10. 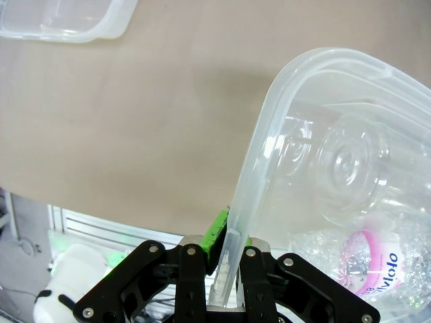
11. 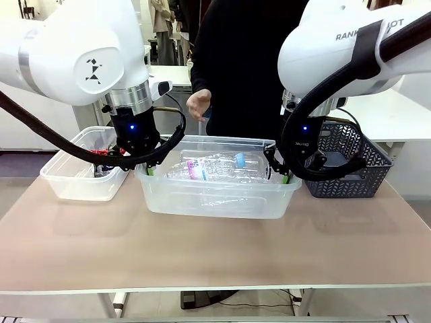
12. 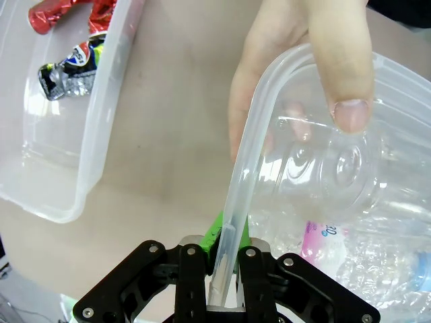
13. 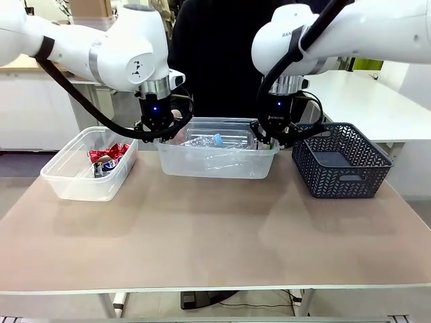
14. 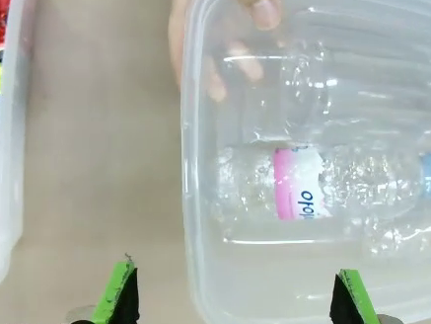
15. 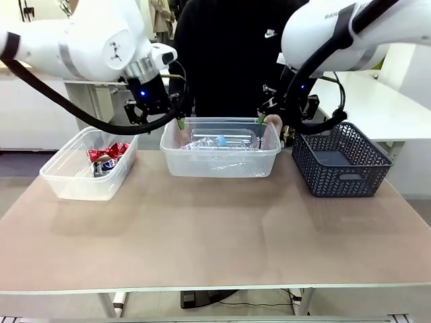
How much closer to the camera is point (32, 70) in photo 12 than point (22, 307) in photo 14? 6.6 cm
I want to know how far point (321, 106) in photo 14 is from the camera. approx. 32.7 cm
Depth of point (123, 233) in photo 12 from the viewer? approx. 32.2 cm
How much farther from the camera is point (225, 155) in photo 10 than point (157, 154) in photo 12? 5.0 cm
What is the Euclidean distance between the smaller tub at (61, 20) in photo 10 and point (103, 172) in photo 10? approx. 24.4 cm
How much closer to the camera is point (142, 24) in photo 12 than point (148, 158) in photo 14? 10.1 cm
